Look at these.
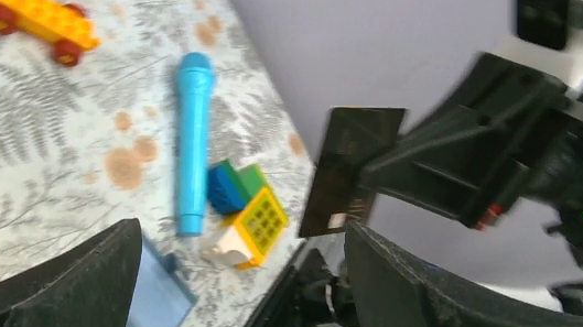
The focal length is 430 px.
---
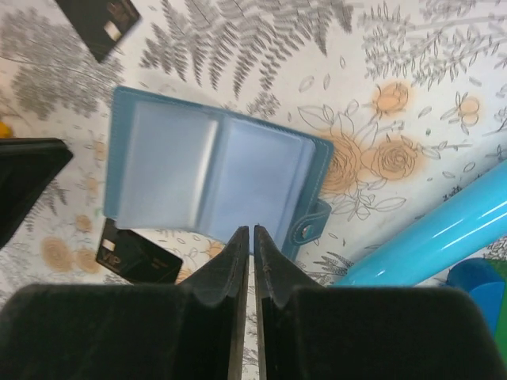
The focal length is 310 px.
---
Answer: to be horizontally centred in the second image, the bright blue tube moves left.
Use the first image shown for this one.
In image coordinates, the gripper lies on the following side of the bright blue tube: right.
